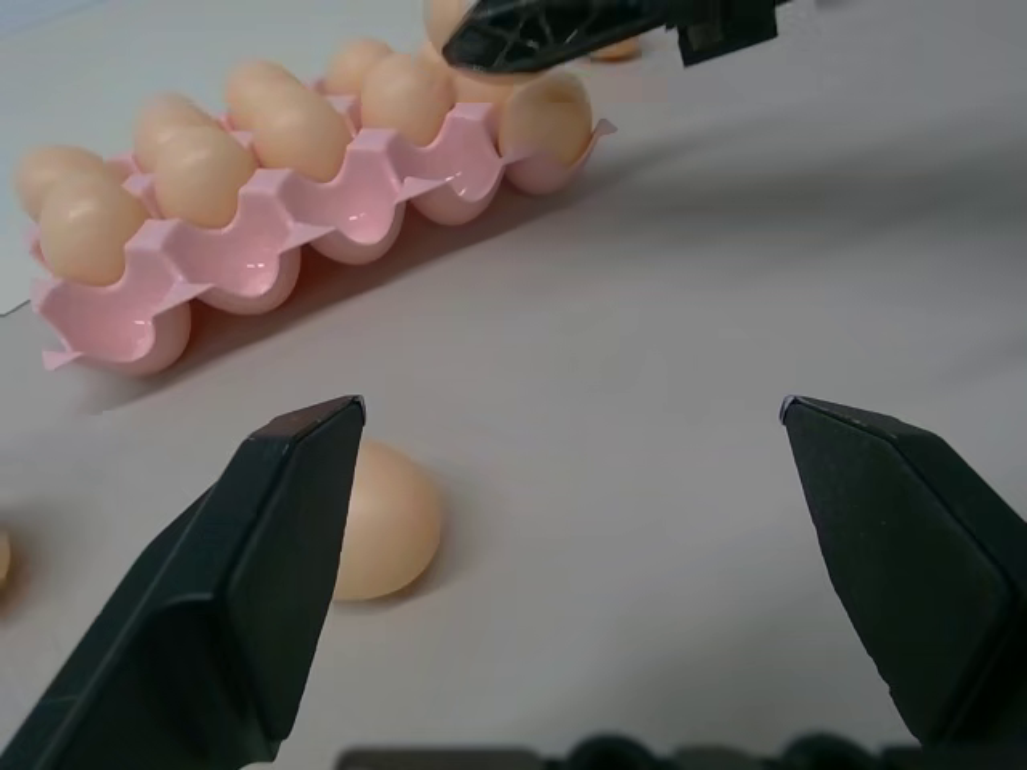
(1) In this picture, how far from the camera is the pink egg carton, in inches? Number only.
Solution: 9
(2) More than 0.6 inches wide: is that true of the pale orange egg at (201,169)?
Solution: Yes.
(3) Tell me the distance from the viewpoint to the pale orange egg at (201,169). Measure in inches. Number only.
Solution: 10
